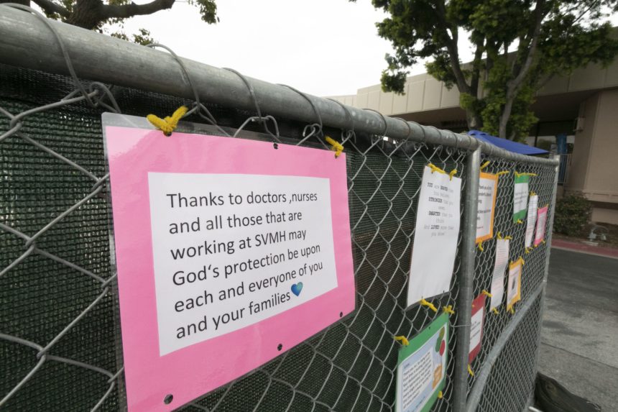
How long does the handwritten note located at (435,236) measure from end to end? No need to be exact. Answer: 10 in
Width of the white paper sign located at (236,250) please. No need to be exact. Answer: 9 in
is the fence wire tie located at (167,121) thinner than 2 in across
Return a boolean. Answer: True
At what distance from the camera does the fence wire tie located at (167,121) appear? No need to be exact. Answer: 15 in
